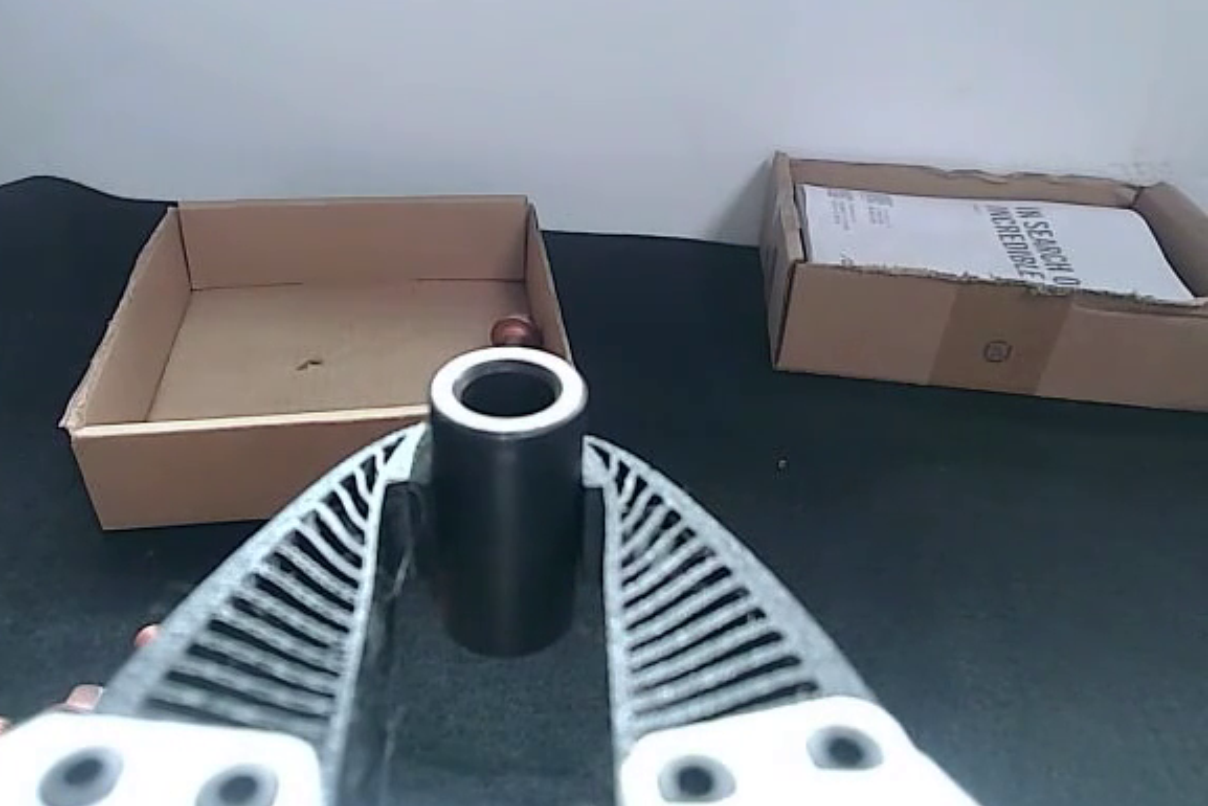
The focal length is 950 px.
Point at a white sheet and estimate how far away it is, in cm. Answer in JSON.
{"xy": [999, 241], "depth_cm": 40.7}
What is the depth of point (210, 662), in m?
0.090
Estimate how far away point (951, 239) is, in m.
0.409
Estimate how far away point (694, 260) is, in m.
0.463
